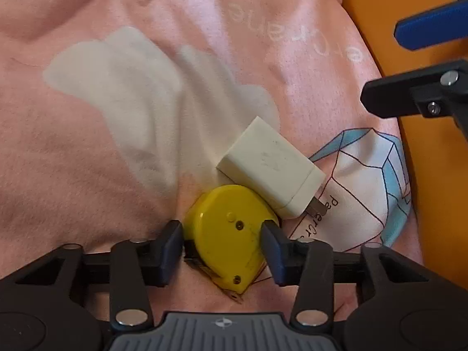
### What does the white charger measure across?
3.5 cm

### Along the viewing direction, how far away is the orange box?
15.4 cm

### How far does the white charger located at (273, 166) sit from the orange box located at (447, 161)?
11.3 cm

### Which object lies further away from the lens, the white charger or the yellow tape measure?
The white charger

